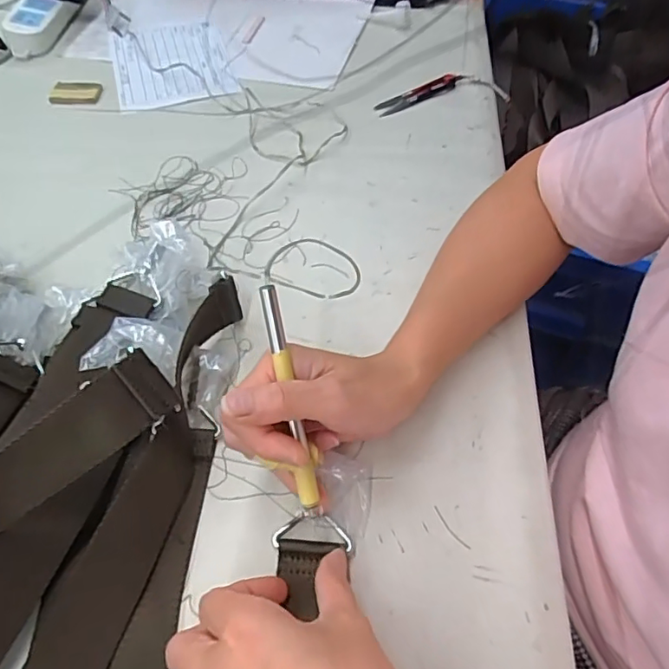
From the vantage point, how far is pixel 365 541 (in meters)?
0.334

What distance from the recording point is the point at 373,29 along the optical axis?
0.768 meters

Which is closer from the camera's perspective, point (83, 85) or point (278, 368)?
point (278, 368)

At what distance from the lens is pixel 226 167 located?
0.566 metres

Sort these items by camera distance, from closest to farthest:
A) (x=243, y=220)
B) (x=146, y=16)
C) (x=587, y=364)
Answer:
1. (x=243, y=220)
2. (x=146, y=16)
3. (x=587, y=364)

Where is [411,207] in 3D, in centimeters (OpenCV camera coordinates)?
(7.3, -12.0, 52.5)

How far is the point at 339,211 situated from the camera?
522mm

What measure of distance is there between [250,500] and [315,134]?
1.332 feet

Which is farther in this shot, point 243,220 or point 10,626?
point 243,220

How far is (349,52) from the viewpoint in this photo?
72.8 centimetres

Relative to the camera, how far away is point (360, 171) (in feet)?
1.839

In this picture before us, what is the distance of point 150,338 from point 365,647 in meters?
0.249

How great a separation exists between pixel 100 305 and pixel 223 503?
0.181 meters

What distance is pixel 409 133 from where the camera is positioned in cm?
60.6

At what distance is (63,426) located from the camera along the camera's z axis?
304 millimetres

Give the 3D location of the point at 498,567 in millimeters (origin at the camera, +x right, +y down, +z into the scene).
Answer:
(95, 135, 321)

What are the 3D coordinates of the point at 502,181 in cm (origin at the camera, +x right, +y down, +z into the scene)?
(13.3, -12.1, 44.0)

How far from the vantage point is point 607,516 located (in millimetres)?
356

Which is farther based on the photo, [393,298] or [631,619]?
[393,298]

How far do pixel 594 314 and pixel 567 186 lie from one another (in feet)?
2.094

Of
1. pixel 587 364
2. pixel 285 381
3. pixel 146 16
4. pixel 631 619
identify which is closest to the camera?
pixel 285 381

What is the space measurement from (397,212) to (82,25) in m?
0.575

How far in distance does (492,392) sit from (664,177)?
169 millimetres
